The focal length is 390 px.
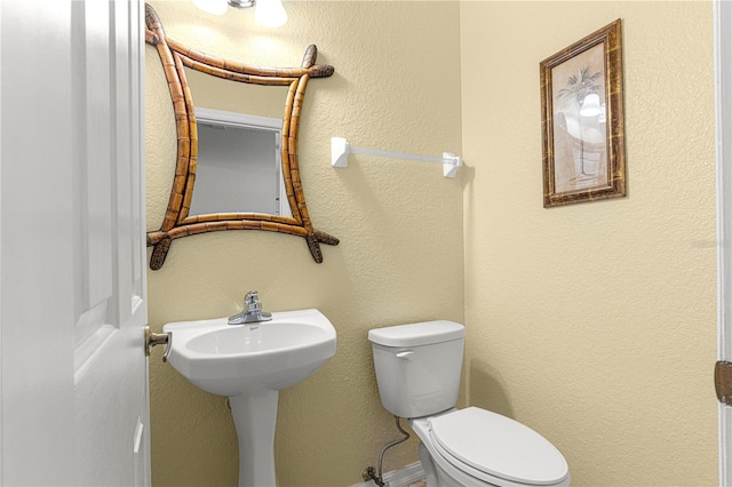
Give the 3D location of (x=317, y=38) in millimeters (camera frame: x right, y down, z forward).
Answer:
(-201, -848, 1598)

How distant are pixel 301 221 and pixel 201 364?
2.22ft

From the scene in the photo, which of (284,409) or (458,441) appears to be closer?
(458,441)

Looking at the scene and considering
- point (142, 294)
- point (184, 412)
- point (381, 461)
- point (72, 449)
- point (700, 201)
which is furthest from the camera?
point (381, 461)

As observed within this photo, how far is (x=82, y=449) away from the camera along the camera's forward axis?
0.29 meters

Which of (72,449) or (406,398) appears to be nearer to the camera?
(72,449)

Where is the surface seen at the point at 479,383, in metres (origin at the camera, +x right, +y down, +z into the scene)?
(0.54, 0.67, 1.85)

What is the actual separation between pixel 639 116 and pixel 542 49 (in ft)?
1.66

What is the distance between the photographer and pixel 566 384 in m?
1.45

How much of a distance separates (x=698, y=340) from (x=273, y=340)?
130 centimetres

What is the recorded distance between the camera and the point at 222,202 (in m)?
1.43

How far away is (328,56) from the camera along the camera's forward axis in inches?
63.7

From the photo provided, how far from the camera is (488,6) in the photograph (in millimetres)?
1771

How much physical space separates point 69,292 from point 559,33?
175 cm

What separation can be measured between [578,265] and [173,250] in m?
1.44

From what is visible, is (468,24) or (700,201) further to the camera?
(468,24)

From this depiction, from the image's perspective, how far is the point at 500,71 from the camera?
1.72m

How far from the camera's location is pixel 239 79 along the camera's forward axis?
4.75ft

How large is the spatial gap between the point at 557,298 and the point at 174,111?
1.56 metres

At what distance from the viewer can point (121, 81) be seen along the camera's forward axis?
491 mm

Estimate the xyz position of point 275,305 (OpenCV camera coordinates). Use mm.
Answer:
(-353, 242, 1502)

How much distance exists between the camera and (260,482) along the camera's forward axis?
1.28 m

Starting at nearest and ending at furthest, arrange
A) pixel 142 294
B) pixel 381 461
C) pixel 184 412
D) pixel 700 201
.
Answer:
1. pixel 142 294
2. pixel 700 201
3. pixel 184 412
4. pixel 381 461
